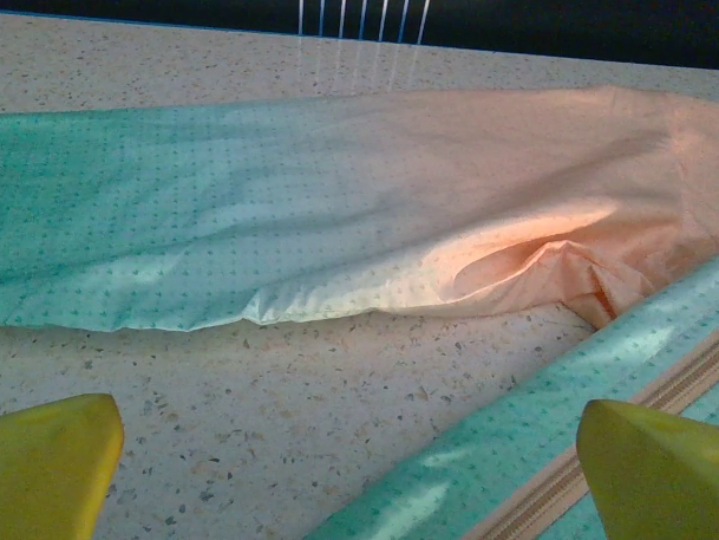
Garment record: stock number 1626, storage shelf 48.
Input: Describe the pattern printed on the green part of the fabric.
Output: Rows of small dark marks
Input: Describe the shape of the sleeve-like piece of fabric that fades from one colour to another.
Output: Long and tube-like
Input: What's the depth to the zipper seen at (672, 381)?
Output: Seen from the camera, the zipper seen at (672, 381) lies at a depth of 181 mm.
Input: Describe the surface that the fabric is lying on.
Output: The fabric is lying on a pale, speckled surface.
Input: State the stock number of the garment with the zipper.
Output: The garment's stock number is 1626.
